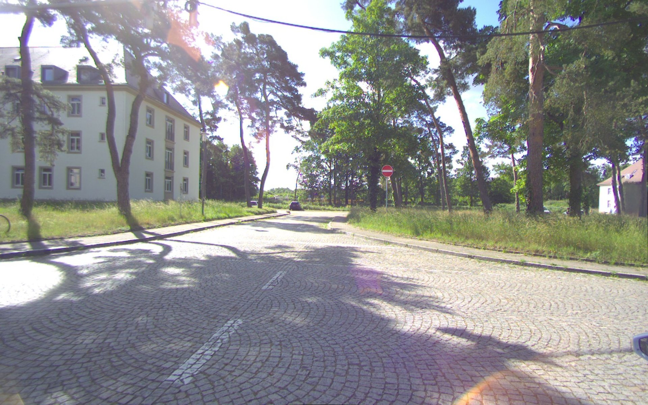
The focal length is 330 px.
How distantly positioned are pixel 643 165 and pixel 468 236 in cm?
5030

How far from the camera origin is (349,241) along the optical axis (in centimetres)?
1248

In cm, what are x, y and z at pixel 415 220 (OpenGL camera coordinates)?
(403, -69, -1505)

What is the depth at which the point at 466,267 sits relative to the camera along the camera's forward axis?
26.4 feet

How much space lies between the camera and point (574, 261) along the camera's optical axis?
9.04 metres

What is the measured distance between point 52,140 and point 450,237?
16076mm

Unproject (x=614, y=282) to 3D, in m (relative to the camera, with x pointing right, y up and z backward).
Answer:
(5.86, -1.51, -6.75)

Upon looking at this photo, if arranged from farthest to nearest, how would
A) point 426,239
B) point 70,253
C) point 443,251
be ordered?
point 426,239 > point 443,251 > point 70,253

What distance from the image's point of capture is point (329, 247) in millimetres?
10504

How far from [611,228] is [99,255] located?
575 inches

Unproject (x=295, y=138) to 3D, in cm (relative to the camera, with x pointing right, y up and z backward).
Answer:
(-372, 773, -3996)

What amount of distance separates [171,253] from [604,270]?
35.7 ft

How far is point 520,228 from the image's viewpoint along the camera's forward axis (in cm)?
1148

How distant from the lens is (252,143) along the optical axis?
139ft

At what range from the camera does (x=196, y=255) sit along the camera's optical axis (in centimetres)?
824

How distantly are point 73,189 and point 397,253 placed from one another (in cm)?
3648

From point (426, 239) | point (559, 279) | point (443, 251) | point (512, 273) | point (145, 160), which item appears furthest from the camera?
point (145, 160)

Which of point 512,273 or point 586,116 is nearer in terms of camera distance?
point 512,273

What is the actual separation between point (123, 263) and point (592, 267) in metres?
11.1

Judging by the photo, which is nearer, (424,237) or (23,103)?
(424,237)

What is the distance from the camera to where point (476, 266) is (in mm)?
8374

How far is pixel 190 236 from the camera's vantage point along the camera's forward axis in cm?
1261

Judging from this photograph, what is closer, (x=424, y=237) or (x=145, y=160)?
(x=424, y=237)
